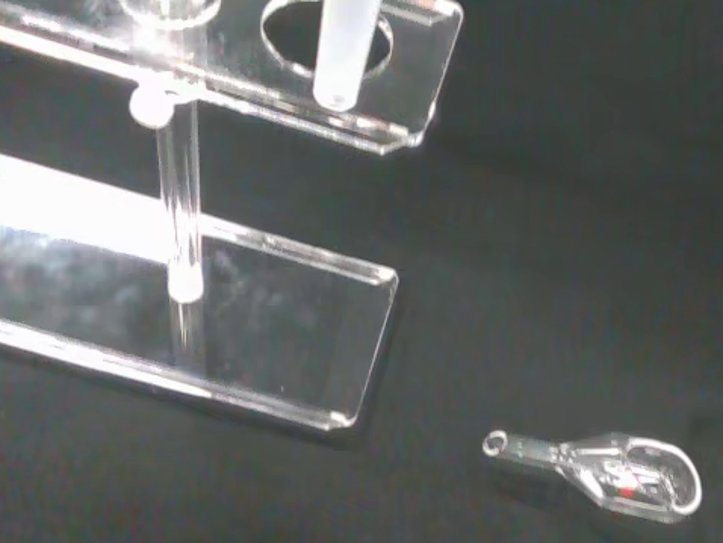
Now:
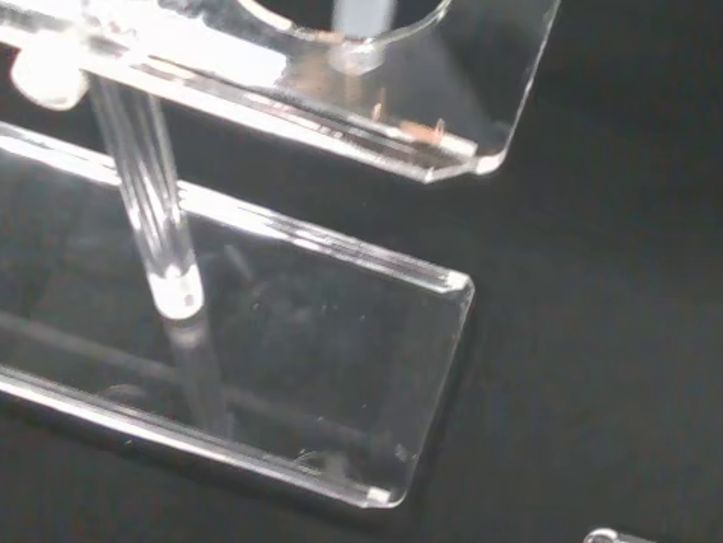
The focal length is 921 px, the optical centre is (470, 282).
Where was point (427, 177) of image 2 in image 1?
[381, 151]
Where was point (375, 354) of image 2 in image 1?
[329, 325]
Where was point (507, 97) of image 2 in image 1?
[423, 106]
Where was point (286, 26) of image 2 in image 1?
[300, 70]
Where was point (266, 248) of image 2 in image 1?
[247, 254]
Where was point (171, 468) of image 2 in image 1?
[186, 402]
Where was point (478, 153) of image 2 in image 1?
[410, 133]
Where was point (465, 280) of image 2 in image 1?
[392, 274]
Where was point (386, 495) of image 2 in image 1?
[343, 416]
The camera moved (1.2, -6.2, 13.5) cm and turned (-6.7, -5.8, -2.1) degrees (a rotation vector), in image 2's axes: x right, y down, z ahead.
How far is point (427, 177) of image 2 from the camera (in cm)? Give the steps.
Match in image 1: (381, 151)
Lens distortion: small
Without the rotation = (381, 151) rotated by (6.7, 5.8, 2.1) degrees = (481, 38)
Parallax in y = 38 - 177 = -139 px
Pixels from centre = 38 - 282 = -244 px
Depth = (focal length * move down - pixels from centre * move ahead) / parallax = (921 * (-6.2) - (-244) * 13.5) / (-139) = (-5710.2 - (-3294)) / (-139) = -2416.2 / (-139) = 17.4 cm
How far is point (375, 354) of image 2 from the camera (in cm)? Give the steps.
Match in image 1: (329, 325)
Lens distortion: small
Without the rotation = (329, 325) rotated by (6.7, 5.8, 2.1) degrees = (424, 214)
Parallax in y = 214 - 354 = -140 px
Pixels from centre = 214 - 282 = -68 px
Depth = (focal length * move down - pixels from centre * move ahead) / parallax = (921 * (-6.2) - (-68) * 13.5) / (-140) = (-5710.2 - (-918)) / (-140) = -4792.2 / (-140) = 34.2 cm
